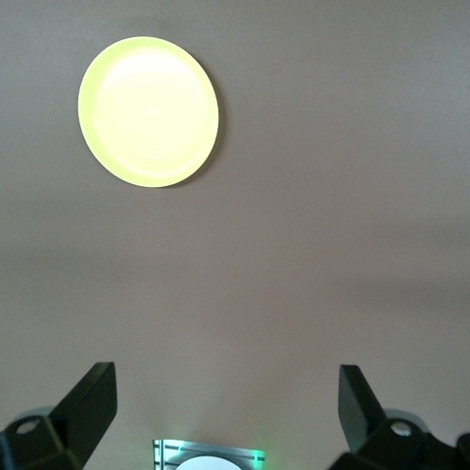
Estimate the yellow plate's real width, not how big it looks in the image.
18.5 cm
Looking at this photo, what's the depth of the bare worktop?
50.5 cm
Work out how far the yellow plate is from the camera's viewpoint.
49.7 cm
